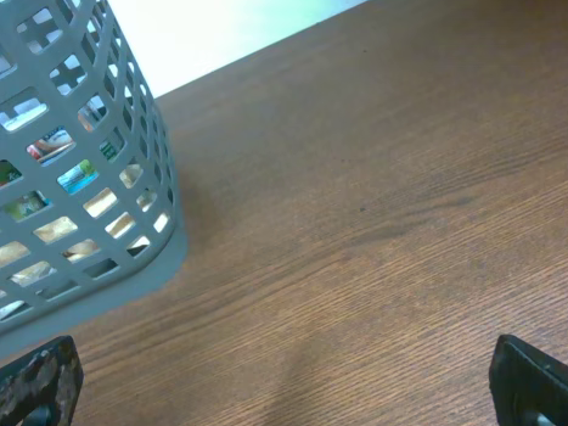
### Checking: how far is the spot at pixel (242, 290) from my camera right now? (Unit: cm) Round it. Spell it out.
Twenty-nine centimetres.

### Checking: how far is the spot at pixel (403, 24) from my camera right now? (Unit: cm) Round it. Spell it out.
Fifty centimetres.

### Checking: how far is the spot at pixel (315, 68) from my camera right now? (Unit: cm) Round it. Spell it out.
Forty-nine centimetres.

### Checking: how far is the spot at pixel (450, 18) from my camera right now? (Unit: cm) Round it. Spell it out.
Forty-eight centimetres.

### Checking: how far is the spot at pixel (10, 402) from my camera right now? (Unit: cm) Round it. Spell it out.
Seven centimetres.

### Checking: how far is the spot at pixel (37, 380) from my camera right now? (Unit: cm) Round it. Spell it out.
Eight centimetres.

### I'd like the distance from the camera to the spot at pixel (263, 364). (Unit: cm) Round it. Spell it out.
Twenty-four centimetres.

